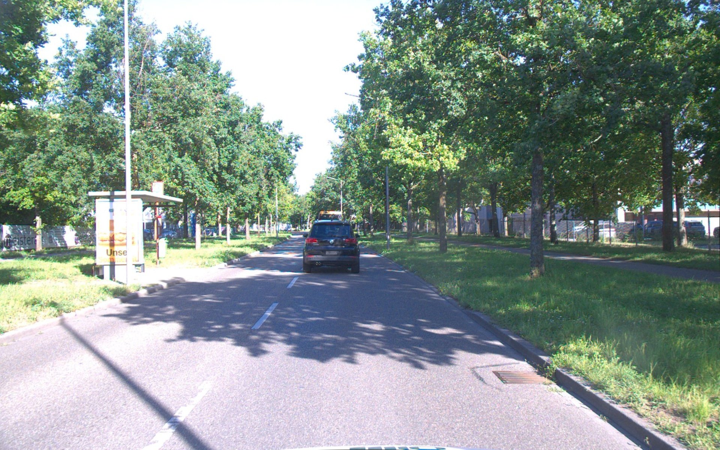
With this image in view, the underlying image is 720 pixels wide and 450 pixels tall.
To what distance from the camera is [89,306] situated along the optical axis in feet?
38.8

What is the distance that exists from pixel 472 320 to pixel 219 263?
667 inches

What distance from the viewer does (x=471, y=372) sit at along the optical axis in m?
6.49

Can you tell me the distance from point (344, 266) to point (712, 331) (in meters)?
12.3

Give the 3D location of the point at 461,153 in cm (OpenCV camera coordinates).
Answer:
(407, -275, 2591)

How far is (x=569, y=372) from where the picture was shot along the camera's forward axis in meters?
6.07

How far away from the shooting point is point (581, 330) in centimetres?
788

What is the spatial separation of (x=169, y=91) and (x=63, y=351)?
657 inches

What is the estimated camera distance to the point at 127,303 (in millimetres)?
13428

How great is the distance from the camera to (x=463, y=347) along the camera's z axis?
25.4 feet

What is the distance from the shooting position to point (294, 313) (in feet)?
35.0

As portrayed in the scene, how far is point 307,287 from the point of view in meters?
15.1

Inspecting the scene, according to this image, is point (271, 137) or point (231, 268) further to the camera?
point (271, 137)

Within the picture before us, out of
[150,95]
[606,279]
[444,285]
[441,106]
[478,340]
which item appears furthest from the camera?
[150,95]

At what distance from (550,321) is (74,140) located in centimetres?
1895

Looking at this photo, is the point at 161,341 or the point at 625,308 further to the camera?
the point at 625,308

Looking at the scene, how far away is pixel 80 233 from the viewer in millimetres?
50092

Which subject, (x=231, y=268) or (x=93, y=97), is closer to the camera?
(x=93, y=97)

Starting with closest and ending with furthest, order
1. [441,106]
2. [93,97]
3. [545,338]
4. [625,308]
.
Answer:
[545,338] → [625,308] → [441,106] → [93,97]

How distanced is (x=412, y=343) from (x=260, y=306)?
4.56 metres

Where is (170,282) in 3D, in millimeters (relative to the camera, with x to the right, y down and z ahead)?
(-5617, 1678, 17428)

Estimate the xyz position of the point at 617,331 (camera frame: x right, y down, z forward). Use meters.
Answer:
(2.98, 1.24, 7.17)

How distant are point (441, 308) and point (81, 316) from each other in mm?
6640
